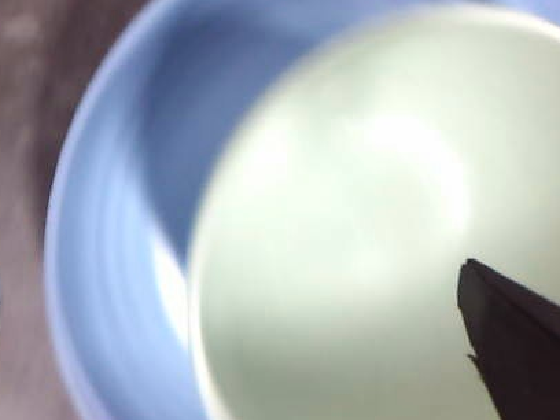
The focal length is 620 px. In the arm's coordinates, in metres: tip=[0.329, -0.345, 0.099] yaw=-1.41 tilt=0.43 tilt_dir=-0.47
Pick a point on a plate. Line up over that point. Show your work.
Plate: pixel (125, 212)
Going straight down, the gripper lands at: (205, 252)
Error right in the picture ≈ -0.015 m
Error up in the picture ≈ 0.006 m
Picture right, in the arm's axes = (cos(yaw), sin(yaw)) = (cos(-1.41), sin(-1.41)) = (0.160, -0.987)
Picture up, in the arm's axes = (-sin(yaw), cos(yaw)) = (0.987, 0.160)
Move = error right * picture right + error up * picture up = -0.015 * (0.160, -0.987) + 0.006 * (0.987, 0.160) = (0.004, 0.016) m
Goal = tip + move = (0.329, -0.345) + (0.004, 0.016) = (0.333, -0.329) m
Distance to move = sqrt(0.004^2 + 0.016^2) = 0.016 m
Lined up before the move (within 0.02 m)? 0.016 < 0.02, so yes
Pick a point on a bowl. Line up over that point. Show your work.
Bowl: pixel (412, 240)
Going straight down, the gripper lands at: (205, 252)
Error right in the picture ≈ 0.080 m
Error up in the picture ≈ -0.010 m
Picture right, in the arm's axes = (cos(yaw), sin(yaw)) = (cos(-1.41), sin(-1.41)) = (0.160, -0.987)
Picture up, in the arm's axes = (-sin(yaw), cos(yaw)) = (0.987, 0.160)
Move = error right * picture right + error up * picture up = 0.080 * (0.160, -0.987) + (-0.010) * (0.987, 0.160) = (0.003, -0.081) m
Goal = tip + move = (0.329, -0.345) + (0.003, -0.081) = (0.332, -0.426) m
Distance to move = sqrt(0.003^2 + (-0.081)^2) = 0.081 m
Lined up before the move (within 0.02 m)? 0.081 >= 0.02, so no
